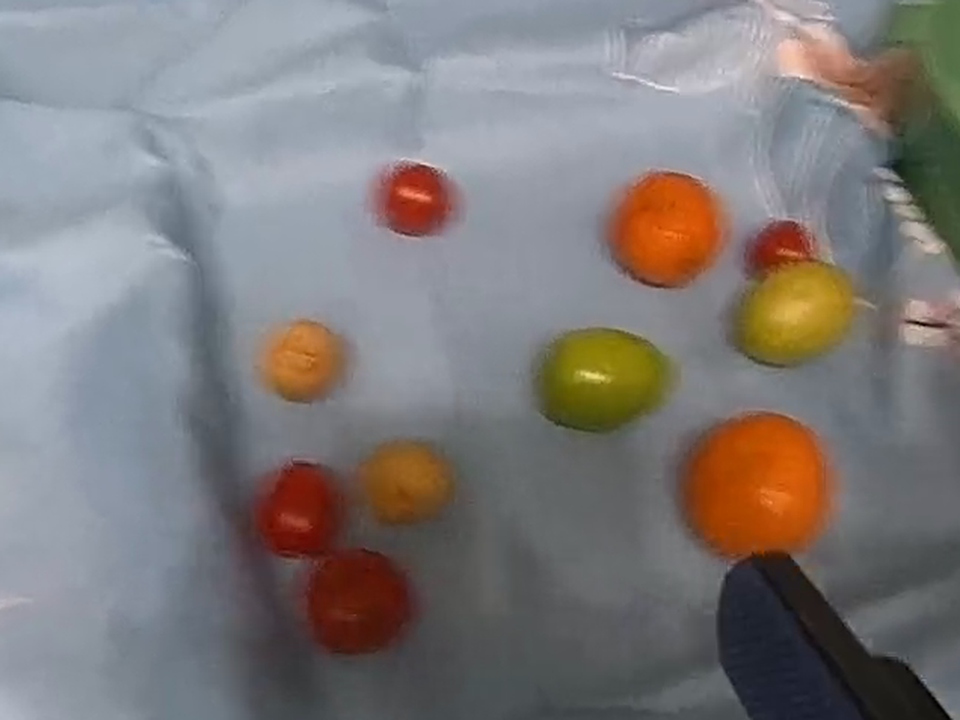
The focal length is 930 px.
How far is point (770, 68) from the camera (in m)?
0.371
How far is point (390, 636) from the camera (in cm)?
24.2
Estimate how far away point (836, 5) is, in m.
0.436
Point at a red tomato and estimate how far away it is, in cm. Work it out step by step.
Position in the image: (356, 600)
Opposite edges: (304, 612), (409, 591)
Size in the image = sqrt((409 - 304)^2 + (612 - 591)^2) = 107 px
Real size ≈ 2.9 cm
Depth = focal length * real size / size in the image = 930 * 2.9 / 107 = 25.2 cm
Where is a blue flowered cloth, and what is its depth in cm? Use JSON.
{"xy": [70, 156], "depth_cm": 34.5}
